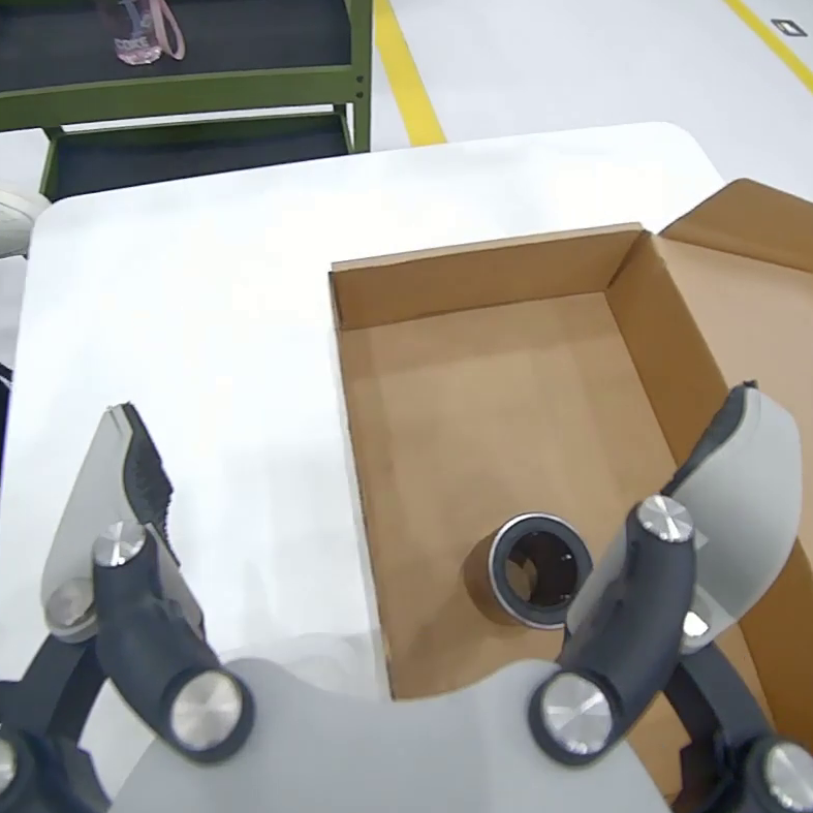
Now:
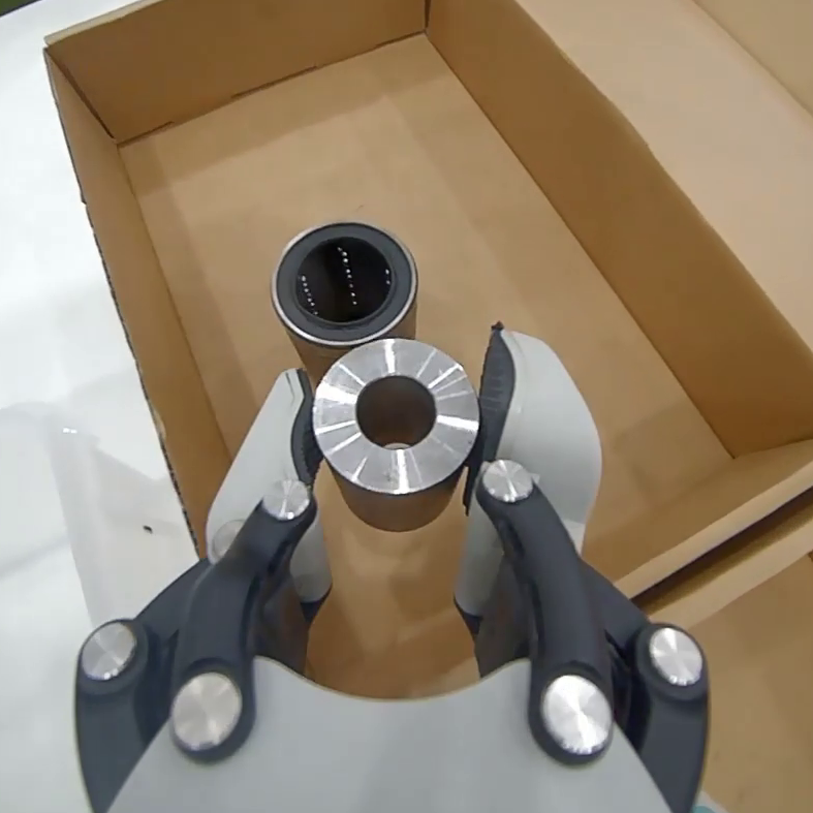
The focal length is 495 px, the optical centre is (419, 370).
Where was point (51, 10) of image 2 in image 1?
[299, 175]
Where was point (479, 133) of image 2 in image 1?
[634, 398]
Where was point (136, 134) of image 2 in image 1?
[360, 325]
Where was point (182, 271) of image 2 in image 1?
[378, 460]
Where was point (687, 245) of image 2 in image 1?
[795, 587]
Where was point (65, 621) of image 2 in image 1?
hidden
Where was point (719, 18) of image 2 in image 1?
out of view
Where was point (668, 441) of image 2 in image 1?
hidden
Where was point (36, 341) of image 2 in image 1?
[251, 486]
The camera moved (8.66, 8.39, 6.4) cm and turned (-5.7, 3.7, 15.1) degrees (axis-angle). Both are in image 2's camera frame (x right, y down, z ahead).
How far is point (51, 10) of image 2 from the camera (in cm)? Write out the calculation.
Match in image 1: (299, 175)
Lens distortion: too large to triangulate
Depth by eye: about 32.6 cm
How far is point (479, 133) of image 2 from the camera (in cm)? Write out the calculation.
Match in image 1: (634, 398)
Lens distortion: small
Corrected for the turn = (634, 398) rotated by (5.7, -3.7, -15.1) degrees = (592, 297)
Parallax in y = 297 - 133 = 164 px
Pixels from centre = 297 - 370 = -73 px
Depth = (focal length * move down - pixels from centre * move ahead) / parallax = (495 * 8.39 - (-73) * 6.4) / 164 = (4153.05 - (-467.2)) / 164 = 4620.25 / 164 = 28.2 cm
